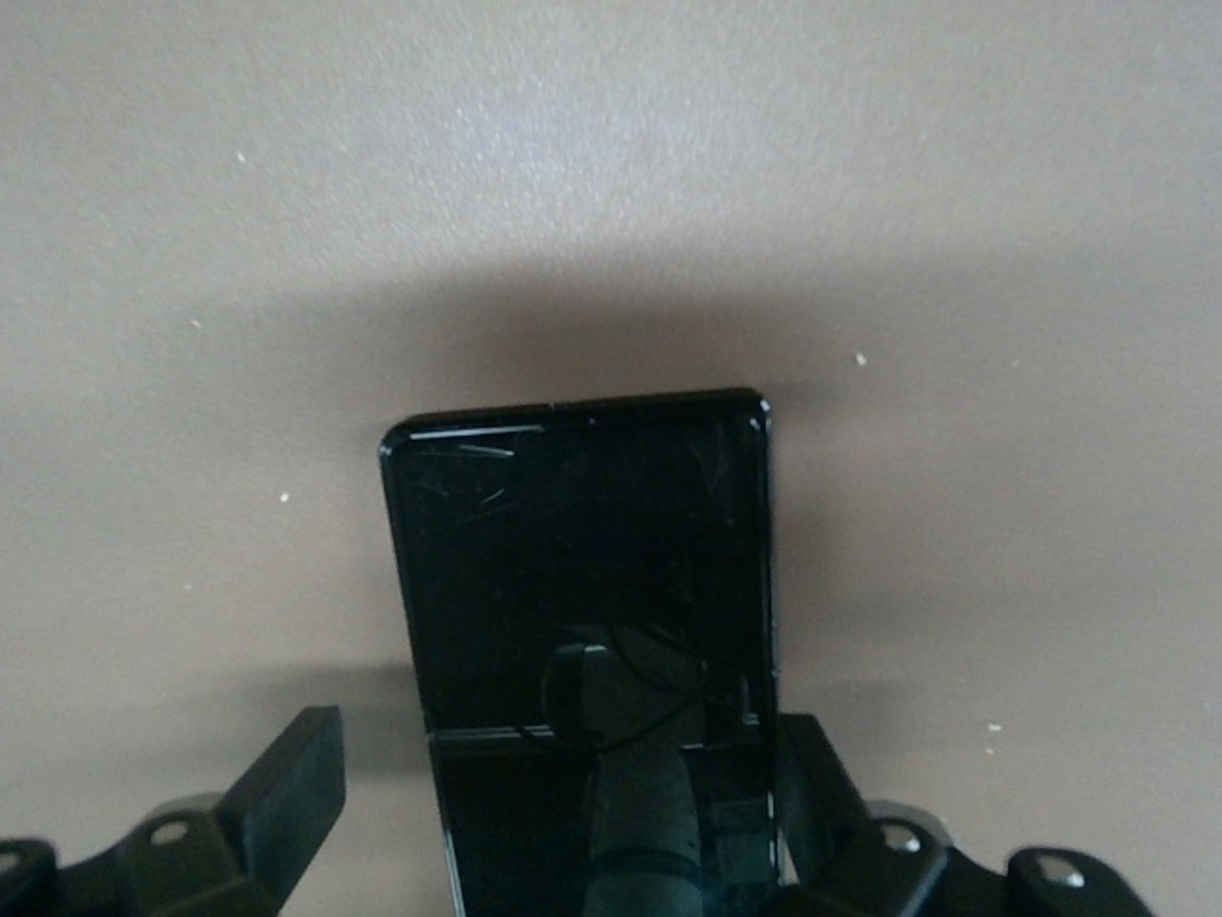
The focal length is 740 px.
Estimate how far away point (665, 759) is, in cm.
14.1
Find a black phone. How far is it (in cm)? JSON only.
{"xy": [583, 545], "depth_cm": 13.1}
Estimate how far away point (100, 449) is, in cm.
14.2
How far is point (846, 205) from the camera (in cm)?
12.9
